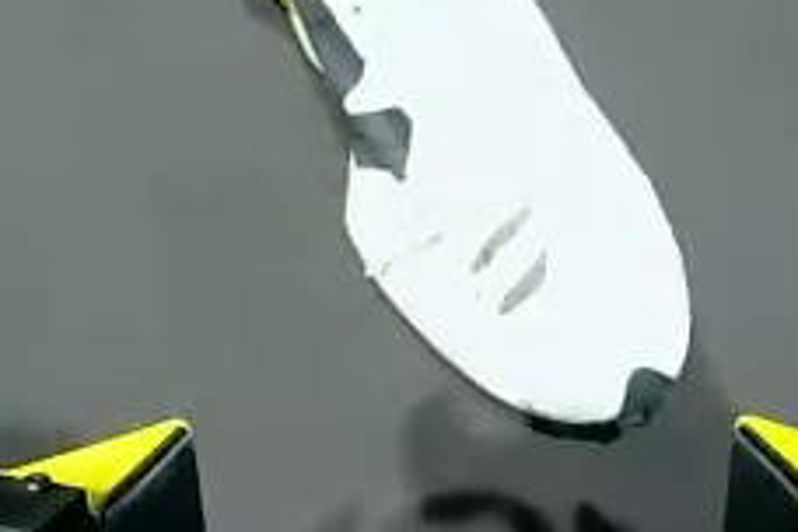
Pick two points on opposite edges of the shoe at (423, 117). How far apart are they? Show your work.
Real size ≈ 9.1 cm
Opposite edges: (346, 163), (554, 40)
Apparent size = √((554 - 346)² + (163 - 40)²) = 242 px
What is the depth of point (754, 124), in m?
0.326
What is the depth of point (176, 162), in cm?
34.3
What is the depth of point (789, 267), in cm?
29.8
